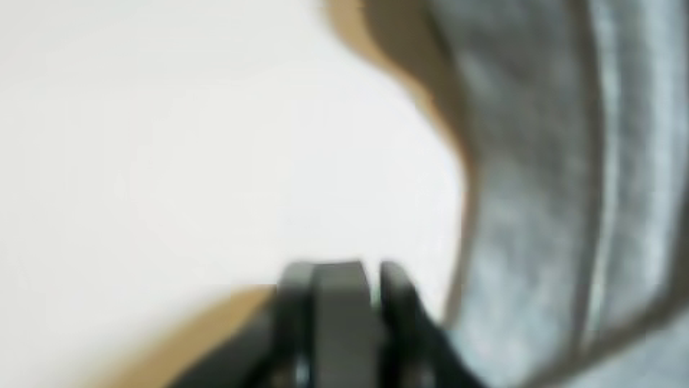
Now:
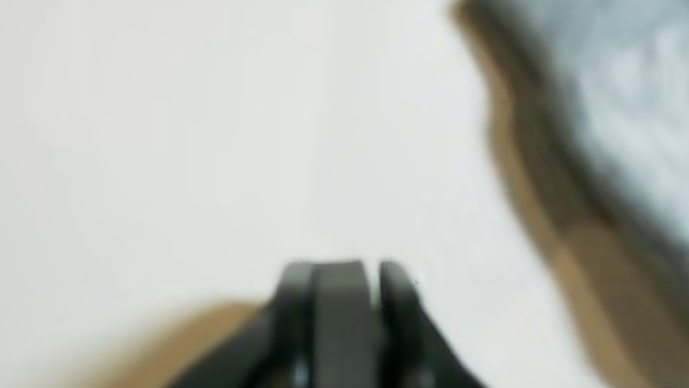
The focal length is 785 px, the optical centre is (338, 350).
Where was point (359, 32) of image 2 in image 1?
out of view
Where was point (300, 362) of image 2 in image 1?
on the gripper
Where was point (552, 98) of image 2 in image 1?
out of view
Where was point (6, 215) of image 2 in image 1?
out of view
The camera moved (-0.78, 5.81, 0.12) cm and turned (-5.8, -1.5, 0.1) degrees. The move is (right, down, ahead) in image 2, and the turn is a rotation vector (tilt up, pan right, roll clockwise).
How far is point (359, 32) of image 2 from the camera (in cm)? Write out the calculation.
Same point in image 1: out of view, so can't triangulate
Estimated depth ≈ 12.4 cm
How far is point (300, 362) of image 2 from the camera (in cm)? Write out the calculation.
Same point in image 1: it moves with the camera, so can't triangulate
Estimated depth ≈ 9.8 cm
